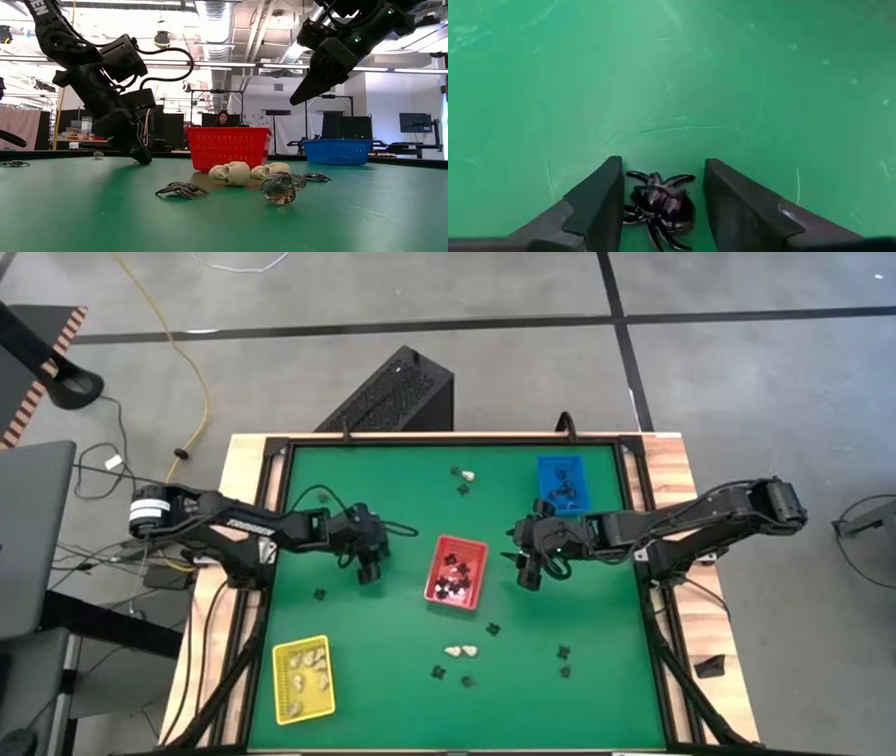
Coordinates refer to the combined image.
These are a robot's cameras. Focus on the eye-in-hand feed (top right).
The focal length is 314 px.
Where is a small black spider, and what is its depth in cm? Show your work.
Position in the image: (659, 209)
Endpoints: (656, 249), (661, 177)
Size in the image = sqrt((661 - 656)**2 + (249 - 177)**2) = 72 px
Actual size ~ 2.4 cm
Distance = focal length * actual size / size in the image = 314 * 2.4 / 72 = 10.5 cm
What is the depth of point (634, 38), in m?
0.119
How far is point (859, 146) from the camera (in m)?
0.105
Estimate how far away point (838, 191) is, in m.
0.103
